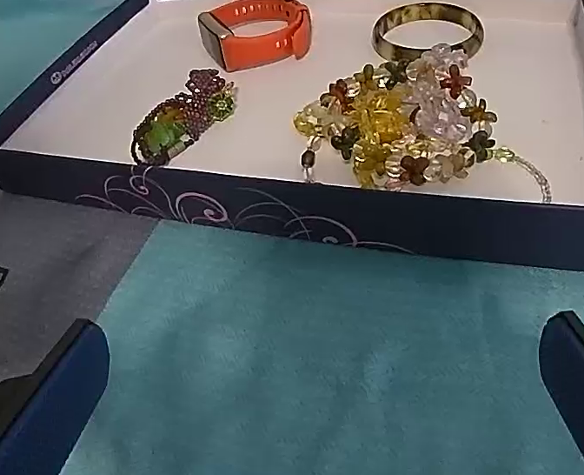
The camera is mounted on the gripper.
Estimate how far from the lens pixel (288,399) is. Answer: 157 mm.
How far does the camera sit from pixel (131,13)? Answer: 337 mm.
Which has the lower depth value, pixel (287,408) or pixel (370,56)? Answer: Pixel (287,408).
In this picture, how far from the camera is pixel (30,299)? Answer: 204 mm.
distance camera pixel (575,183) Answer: 187 mm.
